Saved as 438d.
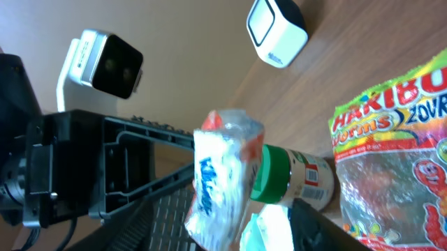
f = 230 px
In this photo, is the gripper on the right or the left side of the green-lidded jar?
Left.
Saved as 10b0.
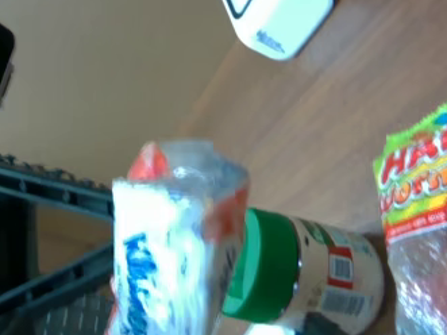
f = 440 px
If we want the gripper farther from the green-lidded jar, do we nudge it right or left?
Left.
